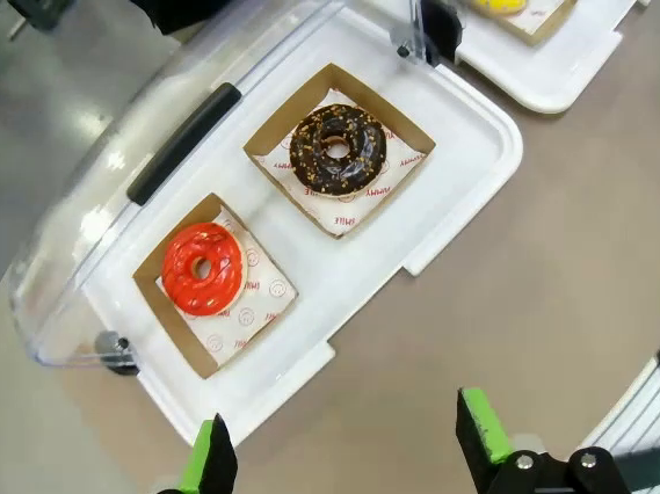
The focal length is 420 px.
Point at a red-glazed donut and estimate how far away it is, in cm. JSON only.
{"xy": [200, 296], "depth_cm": 38.3}
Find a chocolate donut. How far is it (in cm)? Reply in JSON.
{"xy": [346, 124], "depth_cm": 39.2}
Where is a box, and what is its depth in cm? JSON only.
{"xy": [331, 78], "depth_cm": 40.4}
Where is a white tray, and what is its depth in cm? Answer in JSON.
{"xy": [478, 153], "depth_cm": 38.8}
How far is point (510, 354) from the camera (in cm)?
37.7
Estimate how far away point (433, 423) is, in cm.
37.5
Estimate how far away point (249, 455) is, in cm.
38.5
